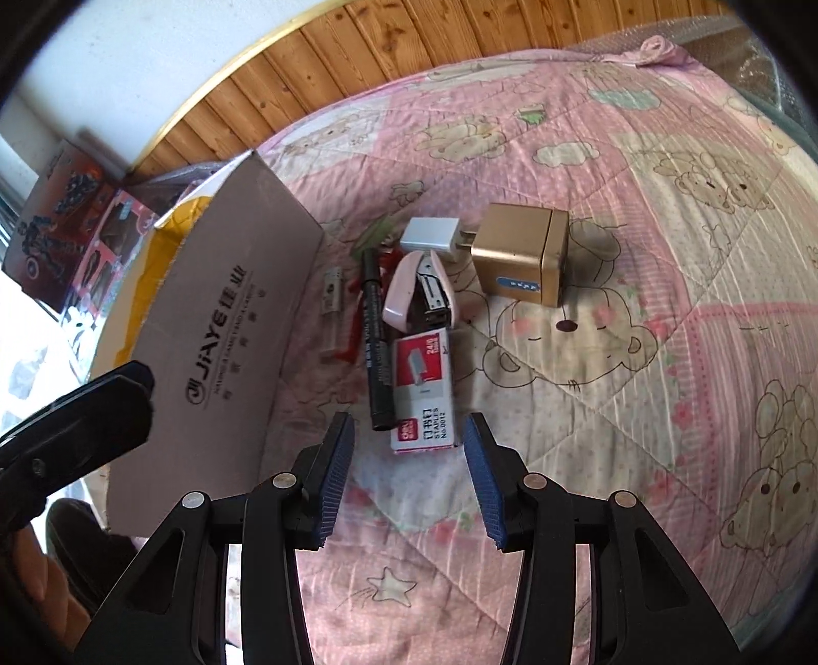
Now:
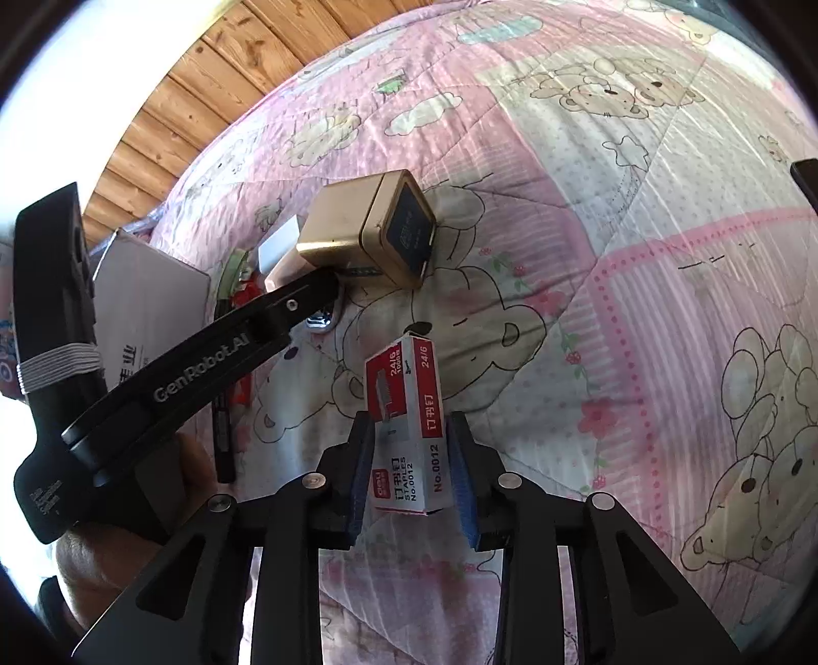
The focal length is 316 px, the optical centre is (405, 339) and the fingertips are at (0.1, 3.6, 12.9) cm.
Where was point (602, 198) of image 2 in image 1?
[698, 267]
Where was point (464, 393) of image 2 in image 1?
[601, 379]
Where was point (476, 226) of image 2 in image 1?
[614, 261]
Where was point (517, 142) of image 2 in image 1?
[644, 206]
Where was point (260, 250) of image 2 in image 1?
[409, 226]
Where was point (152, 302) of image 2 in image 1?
[268, 233]
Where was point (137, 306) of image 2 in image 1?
[255, 230]
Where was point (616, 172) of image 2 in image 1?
[709, 250]
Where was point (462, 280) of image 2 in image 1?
[604, 297]
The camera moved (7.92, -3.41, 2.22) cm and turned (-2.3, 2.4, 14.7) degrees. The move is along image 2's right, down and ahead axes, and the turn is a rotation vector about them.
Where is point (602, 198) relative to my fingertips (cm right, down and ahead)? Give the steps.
Same point in image 1: (698, 267)
Lens distortion: too large to triangulate
Depth ≈ 12.8 cm
Right of the camera ≈ 10.2 cm
Down from the camera ≈ -7.3 cm
From the fingertips = (right, down, depth) − fingertips = (10.2, -7.3, 12.8) − (0.1, 3.6, 12.9) = (10.1, -10.9, -0.1) cm
Would closing now pinch that exact spot? no
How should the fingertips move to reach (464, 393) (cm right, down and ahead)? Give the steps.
Same point in image 1: (601, 379)
Lens distortion: too large to triangulate
Depth ≈ 13.6 cm
Right of the camera = (x − centre x) × depth / focal length = (464 − 405) × 13.6 / 316 = 2.5 cm
Down from the camera = (y − centre y) × depth / focal length = (393 − 339) × 13.6 / 316 = 2.3 cm
From the fingertips = (right, down, depth) − fingertips = (2.5, 2.3, 13.6) − (0.1, 3.6, 12.9) = (2.4, -1.3, 0.7) cm
Would closing now pinch that exact spot? maybe
